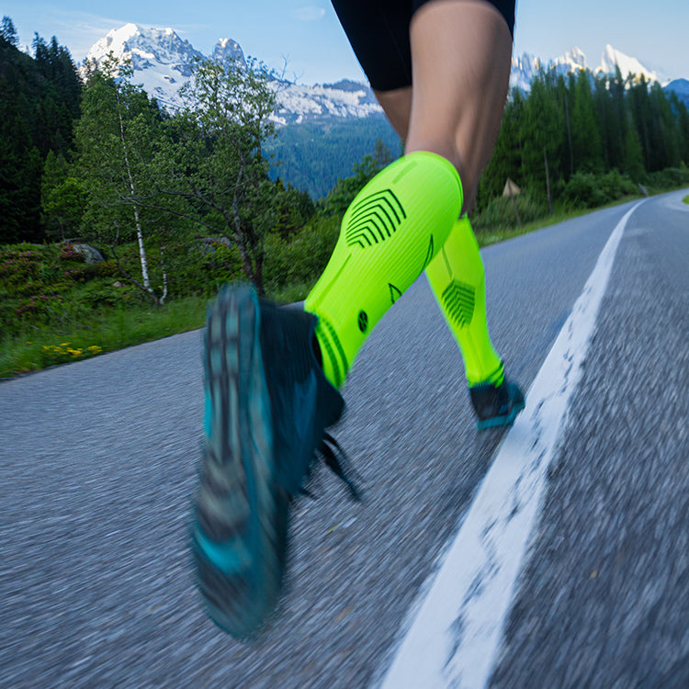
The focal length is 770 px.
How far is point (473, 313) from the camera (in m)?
0.970
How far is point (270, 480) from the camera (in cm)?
90.4
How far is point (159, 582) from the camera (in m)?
0.940
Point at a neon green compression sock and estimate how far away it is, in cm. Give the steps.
Location: (381, 252)
Endpoints: (324, 371), (438, 156)
Size in pixels = √((438 - 324)² + (371 - 156)²) = 243 px
Actual size ≈ 29.0 cm
Distance = focal length · actual size / size in pixels = 770 · 29.0 / 243 = 91.9 cm
